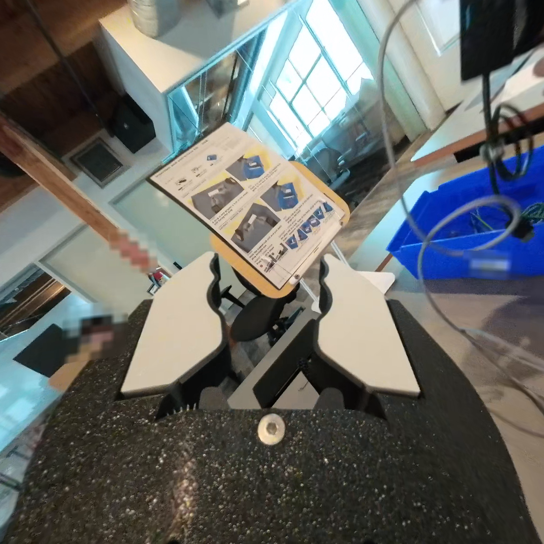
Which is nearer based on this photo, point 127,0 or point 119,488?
point 119,488

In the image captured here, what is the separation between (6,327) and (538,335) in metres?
4.897

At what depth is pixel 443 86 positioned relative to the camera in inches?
129.78

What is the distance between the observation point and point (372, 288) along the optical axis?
0.316 ft

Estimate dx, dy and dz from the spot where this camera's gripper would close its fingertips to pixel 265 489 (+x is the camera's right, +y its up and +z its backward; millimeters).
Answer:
(0, -49, 102)

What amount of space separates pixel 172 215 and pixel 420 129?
4.162 metres

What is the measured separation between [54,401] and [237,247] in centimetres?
456.1

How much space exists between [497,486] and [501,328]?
0.396 meters

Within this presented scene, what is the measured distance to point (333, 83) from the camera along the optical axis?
4357 mm

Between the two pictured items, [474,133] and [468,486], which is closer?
[468,486]

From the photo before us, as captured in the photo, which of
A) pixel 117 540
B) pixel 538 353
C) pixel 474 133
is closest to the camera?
pixel 117 540

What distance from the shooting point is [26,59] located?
77.24 inches

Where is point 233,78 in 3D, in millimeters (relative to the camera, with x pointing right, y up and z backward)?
(-764, 3871, -4576)

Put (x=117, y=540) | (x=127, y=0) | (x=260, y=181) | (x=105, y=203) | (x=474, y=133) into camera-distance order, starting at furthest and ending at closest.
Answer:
(x=105, y=203)
(x=127, y=0)
(x=474, y=133)
(x=260, y=181)
(x=117, y=540)

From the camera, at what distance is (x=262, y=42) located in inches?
139.77

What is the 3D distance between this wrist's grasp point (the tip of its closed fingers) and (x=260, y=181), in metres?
0.497

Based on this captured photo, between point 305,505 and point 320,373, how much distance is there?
0.119 ft

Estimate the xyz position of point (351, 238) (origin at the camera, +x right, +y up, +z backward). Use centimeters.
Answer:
(90.4, 37.7, -260.6)

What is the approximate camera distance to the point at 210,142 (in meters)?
0.625

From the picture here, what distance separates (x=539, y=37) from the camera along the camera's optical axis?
176 millimetres

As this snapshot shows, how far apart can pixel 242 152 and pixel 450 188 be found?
1.647ft

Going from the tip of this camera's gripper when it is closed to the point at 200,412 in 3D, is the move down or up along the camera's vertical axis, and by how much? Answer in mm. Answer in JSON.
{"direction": "down", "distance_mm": 41}

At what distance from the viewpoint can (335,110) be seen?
472.6 centimetres

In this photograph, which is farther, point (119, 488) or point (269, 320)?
point (269, 320)

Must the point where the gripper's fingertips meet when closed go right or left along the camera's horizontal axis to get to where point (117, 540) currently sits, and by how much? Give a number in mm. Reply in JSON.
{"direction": "left", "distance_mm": 23}

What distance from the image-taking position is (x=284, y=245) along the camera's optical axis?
55.7 centimetres

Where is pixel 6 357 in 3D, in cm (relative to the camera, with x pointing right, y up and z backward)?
(-356.9, -114.4, -306.7)
